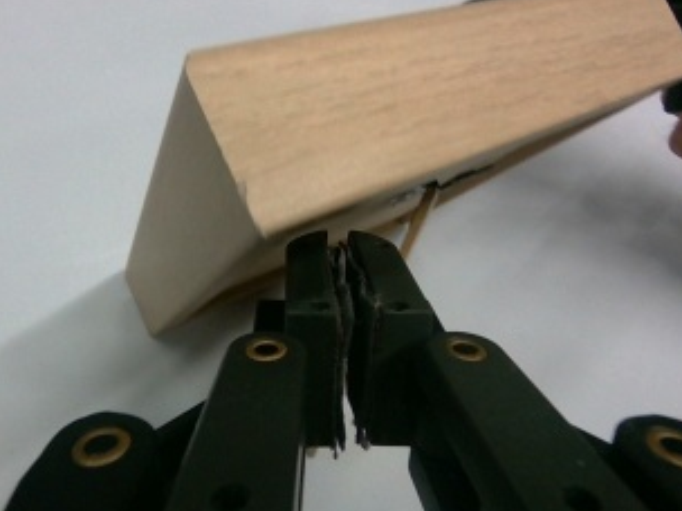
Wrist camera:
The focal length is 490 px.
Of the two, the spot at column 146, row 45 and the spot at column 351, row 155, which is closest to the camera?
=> the spot at column 351, row 155
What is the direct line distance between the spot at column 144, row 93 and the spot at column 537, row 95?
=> 20.1 centimeters
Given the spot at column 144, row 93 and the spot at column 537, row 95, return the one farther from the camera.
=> the spot at column 144, row 93
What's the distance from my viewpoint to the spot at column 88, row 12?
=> 26.4 centimeters
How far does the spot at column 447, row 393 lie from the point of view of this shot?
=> 6.3 centimeters
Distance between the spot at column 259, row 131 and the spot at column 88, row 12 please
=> 26.4 centimeters
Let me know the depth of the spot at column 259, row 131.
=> 7.0 centimeters
